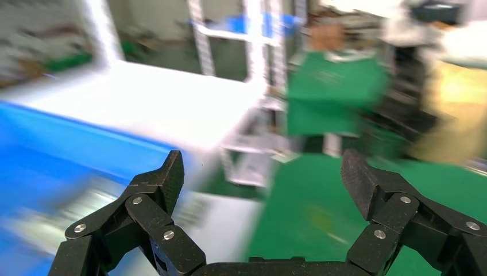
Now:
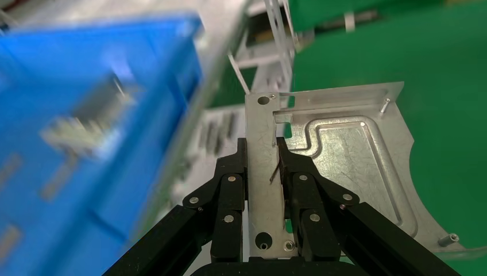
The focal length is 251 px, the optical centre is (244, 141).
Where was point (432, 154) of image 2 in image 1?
out of view
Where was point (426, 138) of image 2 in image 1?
out of view
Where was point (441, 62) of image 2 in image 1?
hidden
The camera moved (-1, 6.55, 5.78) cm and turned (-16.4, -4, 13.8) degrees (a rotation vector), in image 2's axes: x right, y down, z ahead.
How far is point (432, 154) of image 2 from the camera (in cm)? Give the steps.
Same point in image 1: out of view, so can't triangulate
Estimated depth ~ 41.4 cm
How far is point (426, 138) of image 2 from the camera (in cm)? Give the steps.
Same point in image 1: out of view, so can't triangulate
Estimated depth ~ 43.7 cm
